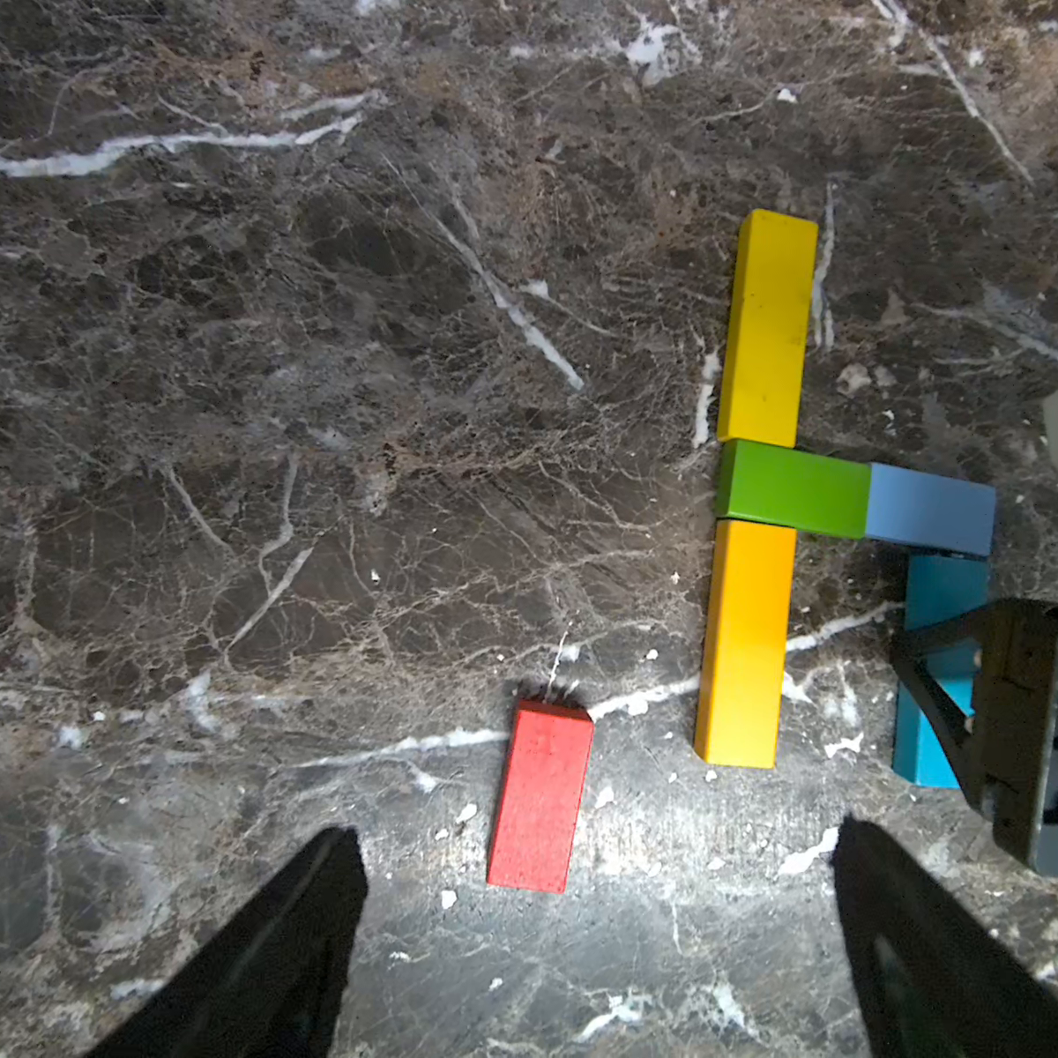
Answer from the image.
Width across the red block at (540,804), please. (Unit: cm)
About 3 cm.

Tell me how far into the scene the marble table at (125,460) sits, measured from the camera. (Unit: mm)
About 218 mm.

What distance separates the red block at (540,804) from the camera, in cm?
About 22 cm.

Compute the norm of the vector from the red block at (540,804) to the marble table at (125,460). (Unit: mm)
About 194 mm.

